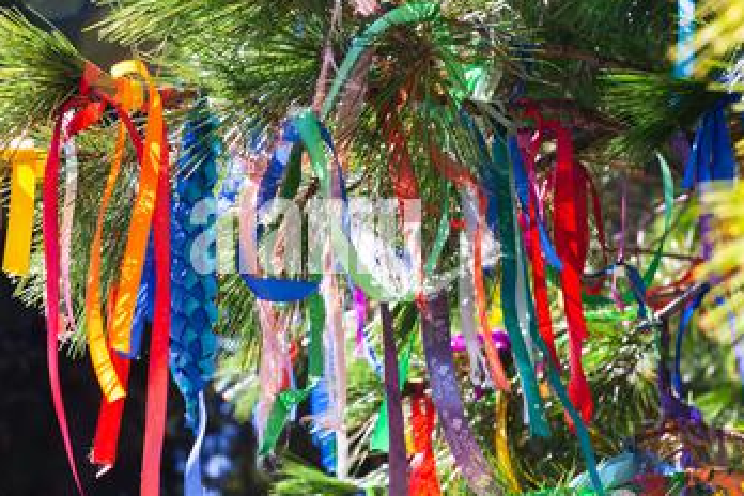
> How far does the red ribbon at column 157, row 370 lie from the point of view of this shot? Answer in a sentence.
Measured from the camera, the red ribbon at column 157, row 370 is 209 cm away.
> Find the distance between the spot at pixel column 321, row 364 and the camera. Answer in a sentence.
Looking through the camera, the spot at pixel column 321, row 364 is about 217 cm away.
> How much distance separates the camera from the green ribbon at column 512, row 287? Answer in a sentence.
The green ribbon at column 512, row 287 is at a depth of 223 cm.
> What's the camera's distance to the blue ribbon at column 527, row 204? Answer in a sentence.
From the viewpoint of this photo, the blue ribbon at column 527, row 204 is 229 cm away.
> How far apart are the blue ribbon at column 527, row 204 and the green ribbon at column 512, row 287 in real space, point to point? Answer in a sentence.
In the real scene, the blue ribbon at column 527, row 204 and the green ribbon at column 512, row 287 are separated by 11 cm, point to point.
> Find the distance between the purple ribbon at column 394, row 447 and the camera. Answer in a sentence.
The distance between the lens and the purple ribbon at column 394, row 447 is 211 cm.
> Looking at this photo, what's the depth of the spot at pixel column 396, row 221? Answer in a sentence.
Seen from the camera, the spot at pixel column 396, row 221 lies at a depth of 238 cm.
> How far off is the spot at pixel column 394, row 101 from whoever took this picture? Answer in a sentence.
From the viewpoint of this photo, the spot at pixel column 394, row 101 is 225 cm away.
